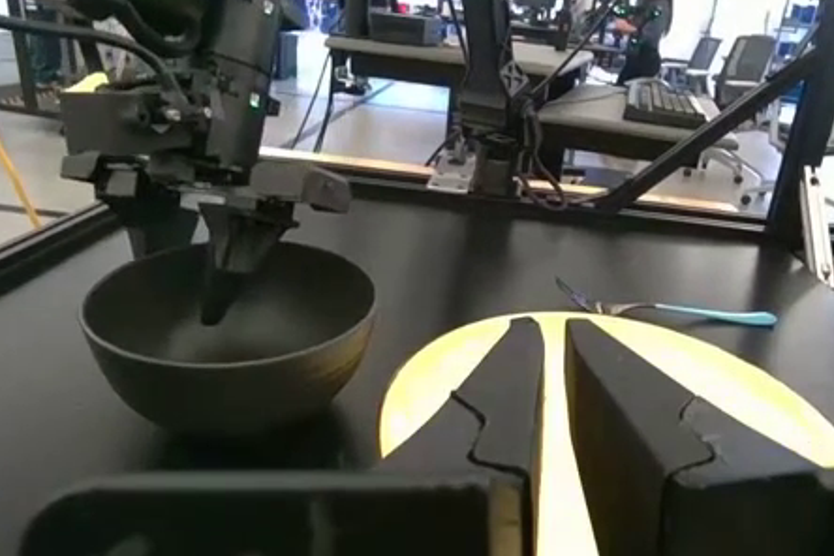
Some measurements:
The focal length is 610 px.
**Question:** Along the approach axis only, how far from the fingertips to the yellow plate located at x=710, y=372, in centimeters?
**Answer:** Around 27 cm.

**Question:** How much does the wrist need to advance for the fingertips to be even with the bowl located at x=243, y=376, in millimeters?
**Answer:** Around 145 mm.

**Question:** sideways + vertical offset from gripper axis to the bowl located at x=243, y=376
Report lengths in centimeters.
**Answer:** 13 cm left, 10 cm down.

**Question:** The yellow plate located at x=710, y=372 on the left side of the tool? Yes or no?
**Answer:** No.

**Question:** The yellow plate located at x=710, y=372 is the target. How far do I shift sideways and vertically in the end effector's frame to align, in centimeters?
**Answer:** 13 cm right, 17 cm down.

